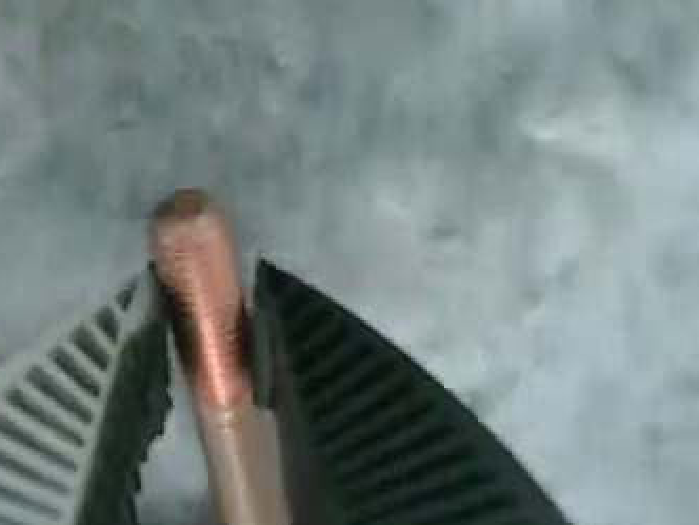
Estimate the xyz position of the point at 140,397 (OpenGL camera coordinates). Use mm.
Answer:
(-25, -16, -112)

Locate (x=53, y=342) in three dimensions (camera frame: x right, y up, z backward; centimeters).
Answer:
(-3.5, -0.9, -11.0)

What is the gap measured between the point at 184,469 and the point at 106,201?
4.5cm

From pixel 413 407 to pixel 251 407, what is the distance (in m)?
0.033

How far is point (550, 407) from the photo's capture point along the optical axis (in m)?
0.146

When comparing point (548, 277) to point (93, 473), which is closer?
point (93, 473)

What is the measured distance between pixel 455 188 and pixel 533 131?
1.3cm

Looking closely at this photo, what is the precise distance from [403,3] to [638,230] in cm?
4.6

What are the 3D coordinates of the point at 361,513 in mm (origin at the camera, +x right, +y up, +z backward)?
(1, -23, -91)

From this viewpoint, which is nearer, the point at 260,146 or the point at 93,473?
the point at 93,473

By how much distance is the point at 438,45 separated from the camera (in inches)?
4.75

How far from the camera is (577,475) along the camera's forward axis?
0.498ft

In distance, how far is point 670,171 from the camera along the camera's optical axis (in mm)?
130

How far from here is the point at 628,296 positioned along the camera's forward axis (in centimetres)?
13.8

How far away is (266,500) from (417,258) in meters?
0.041

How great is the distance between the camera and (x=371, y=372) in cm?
11.0

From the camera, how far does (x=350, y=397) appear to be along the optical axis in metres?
0.106

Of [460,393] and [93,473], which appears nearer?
[93,473]

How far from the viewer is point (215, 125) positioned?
123 millimetres

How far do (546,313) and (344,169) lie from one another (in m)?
0.037

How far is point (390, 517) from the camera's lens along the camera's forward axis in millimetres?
91
